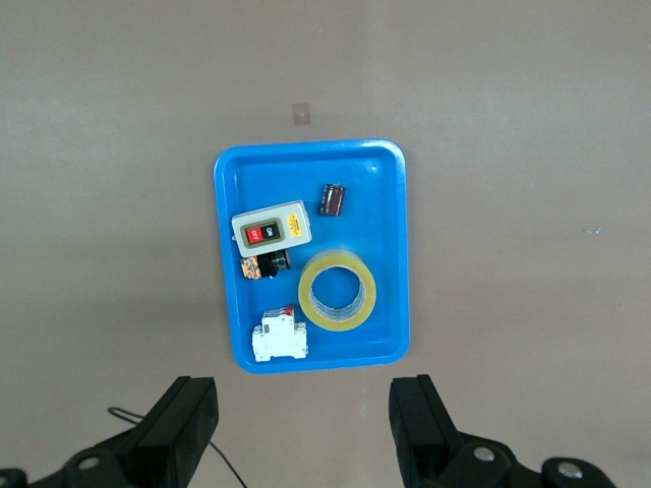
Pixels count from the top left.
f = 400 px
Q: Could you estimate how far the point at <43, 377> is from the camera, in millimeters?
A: Around 606 millimeters
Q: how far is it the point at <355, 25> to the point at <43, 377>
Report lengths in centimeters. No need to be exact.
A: Around 70 centimeters
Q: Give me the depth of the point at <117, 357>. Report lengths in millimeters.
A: Around 606 millimeters
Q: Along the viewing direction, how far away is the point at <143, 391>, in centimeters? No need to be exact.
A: Around 62 centimeters
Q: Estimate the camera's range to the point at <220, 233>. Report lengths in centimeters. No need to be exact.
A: Around 55 centimeters
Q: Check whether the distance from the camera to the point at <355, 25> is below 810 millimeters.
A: Yes
